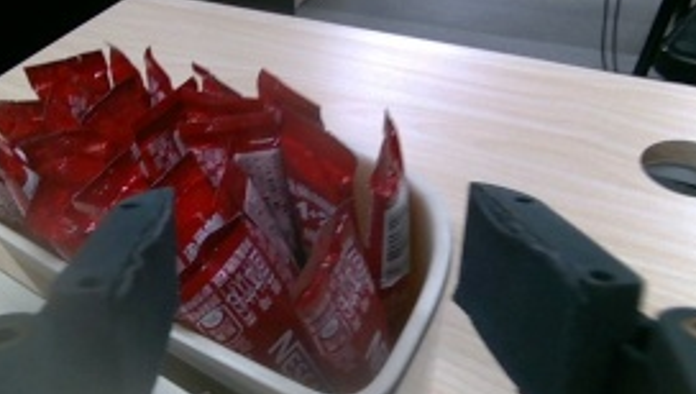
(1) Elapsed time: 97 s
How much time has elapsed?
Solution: 97 seconds
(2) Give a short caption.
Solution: Gripper over a bin of red packets
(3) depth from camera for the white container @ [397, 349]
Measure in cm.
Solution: About 12.0 centimetres.
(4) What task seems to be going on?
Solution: The gripper seems to be reaching in to pick a red packet from a full container.
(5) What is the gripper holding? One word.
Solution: Nothing
